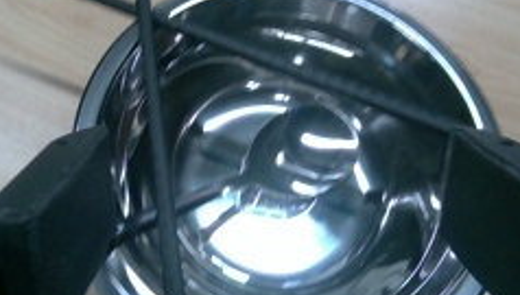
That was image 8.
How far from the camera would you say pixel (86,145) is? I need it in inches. 3.4 in.
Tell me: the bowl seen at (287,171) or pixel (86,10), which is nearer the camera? The bowl seen at (287,171).
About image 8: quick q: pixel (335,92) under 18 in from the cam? Yes.
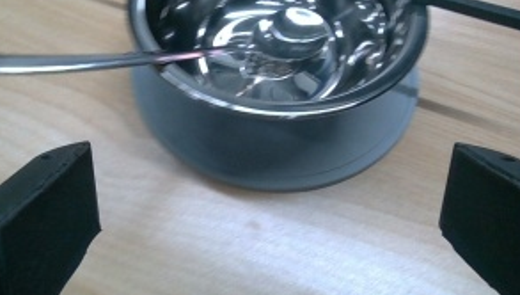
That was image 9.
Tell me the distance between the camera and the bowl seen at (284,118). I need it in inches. 5.8 in.
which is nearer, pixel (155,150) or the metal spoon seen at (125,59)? The metal spoon seen at (125,59).
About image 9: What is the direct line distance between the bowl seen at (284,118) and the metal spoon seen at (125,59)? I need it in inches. 2.6 in.
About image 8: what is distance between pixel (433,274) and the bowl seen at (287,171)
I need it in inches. 2.4 in.
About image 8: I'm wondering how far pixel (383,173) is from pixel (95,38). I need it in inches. 5.5 in.
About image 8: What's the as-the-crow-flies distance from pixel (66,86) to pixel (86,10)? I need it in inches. 1.7 in.
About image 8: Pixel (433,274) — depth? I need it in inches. 5.7 in.
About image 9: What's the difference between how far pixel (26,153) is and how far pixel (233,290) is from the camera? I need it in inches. 1.0 in.
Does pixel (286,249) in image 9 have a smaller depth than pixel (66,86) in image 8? Yes.
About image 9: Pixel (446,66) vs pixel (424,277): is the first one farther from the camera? Yes.
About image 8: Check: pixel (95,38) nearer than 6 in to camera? No.
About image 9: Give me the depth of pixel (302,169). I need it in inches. 7.2 in.
